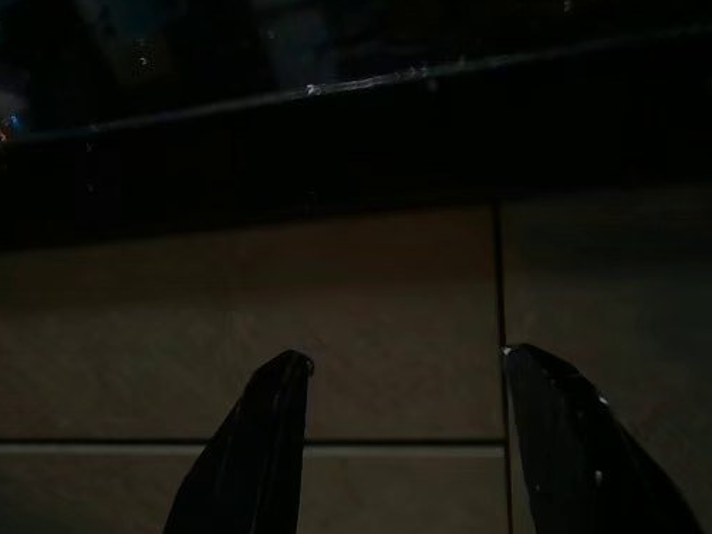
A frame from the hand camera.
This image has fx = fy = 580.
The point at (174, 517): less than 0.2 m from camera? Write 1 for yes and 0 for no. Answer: 1
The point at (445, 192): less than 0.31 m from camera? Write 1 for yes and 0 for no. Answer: 1
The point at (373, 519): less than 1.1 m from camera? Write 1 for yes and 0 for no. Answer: 1
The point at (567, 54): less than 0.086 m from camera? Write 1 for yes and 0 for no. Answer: 0
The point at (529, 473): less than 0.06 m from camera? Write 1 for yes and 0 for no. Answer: 0
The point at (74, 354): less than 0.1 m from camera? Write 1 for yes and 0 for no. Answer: 0
